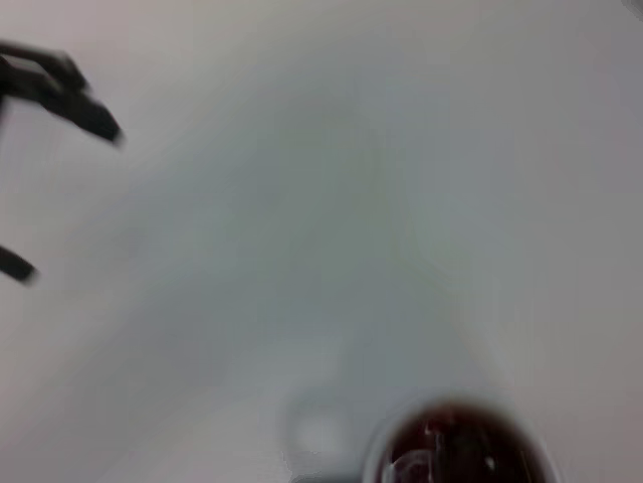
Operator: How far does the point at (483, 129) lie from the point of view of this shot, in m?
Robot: Looks like 0.409 meters.
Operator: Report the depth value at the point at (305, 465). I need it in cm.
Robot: 34.2 centimeters or so.
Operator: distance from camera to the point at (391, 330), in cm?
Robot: Close to 36.5 centimeters.
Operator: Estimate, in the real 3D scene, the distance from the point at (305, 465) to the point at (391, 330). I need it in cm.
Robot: Roughly 9.1 centimeters.
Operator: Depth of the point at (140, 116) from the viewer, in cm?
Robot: It's roughly 45.1 centimeters from the lens.
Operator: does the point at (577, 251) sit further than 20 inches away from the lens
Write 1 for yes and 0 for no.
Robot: 0
